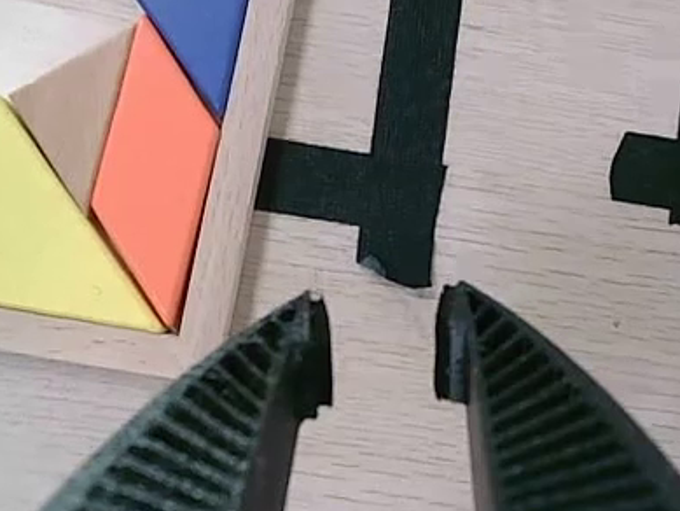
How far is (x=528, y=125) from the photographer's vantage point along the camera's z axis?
0.201 m

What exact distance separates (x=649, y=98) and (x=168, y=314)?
13.3 cm

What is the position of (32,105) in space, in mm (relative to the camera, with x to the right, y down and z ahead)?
(-73, -36, 193)

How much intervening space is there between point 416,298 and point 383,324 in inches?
0.42

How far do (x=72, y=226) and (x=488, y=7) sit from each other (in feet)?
0.385

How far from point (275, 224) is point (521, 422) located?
11.2 centimetres

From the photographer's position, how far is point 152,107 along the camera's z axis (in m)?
0.194

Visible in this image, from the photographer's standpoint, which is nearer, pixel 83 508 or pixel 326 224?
pixel 83 508

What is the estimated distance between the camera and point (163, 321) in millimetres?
193

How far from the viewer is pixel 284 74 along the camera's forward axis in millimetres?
202

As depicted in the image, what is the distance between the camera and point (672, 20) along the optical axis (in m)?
0.203

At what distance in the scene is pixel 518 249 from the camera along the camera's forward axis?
7.87 inches

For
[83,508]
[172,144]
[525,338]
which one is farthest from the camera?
[172,144]

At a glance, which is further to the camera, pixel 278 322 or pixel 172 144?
pixel 172 144

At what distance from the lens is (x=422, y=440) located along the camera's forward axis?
0.198 m

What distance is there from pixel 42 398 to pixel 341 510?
77mm

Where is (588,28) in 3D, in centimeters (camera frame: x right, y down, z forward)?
(6.5, -5.9, 20.2)

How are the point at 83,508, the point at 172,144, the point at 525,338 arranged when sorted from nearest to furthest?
1. the point at 83,508
2. the point at 525,338
3. the point at 172,144

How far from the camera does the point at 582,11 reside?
203 millimetres

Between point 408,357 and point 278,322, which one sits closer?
point 278,322

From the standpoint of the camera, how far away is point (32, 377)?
199mm

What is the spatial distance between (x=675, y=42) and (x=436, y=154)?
0.071m

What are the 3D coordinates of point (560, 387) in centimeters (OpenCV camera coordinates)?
(2.9, 1.7, 10.4)
